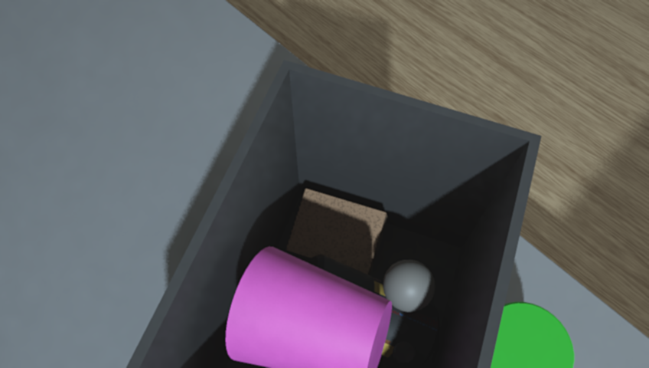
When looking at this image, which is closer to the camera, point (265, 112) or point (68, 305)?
point (265, 112)

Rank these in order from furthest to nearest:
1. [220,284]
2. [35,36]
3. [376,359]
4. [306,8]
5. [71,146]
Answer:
[306,8] → [35,36] → [71,146] → [220,284] → [376,359]

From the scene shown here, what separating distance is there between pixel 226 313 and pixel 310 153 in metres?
0.165

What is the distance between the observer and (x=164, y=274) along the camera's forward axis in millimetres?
572

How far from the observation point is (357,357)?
0.357 metres

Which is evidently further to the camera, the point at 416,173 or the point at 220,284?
the point at 416,173

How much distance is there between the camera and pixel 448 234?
56.7 centimetres

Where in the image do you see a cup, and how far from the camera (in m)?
[304, 317], 0.365 m

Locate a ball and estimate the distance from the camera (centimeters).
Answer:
[409, 285], 43.4 centimeters

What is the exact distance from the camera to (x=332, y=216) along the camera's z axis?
53.8 cm

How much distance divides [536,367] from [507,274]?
125mm

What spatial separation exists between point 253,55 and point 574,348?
1.643ft

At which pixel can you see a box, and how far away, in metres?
(337, 231), 0.535 metres

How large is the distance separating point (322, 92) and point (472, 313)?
0.659 feet

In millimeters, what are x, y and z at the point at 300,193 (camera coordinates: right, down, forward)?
(-27, 11, 611)

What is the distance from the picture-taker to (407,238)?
0.589 metres

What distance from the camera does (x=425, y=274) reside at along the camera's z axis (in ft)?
1.446

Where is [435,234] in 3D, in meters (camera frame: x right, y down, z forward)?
(0.118, 0.053, 0.576)

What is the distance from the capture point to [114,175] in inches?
24.65

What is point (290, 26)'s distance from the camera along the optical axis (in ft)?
5.135
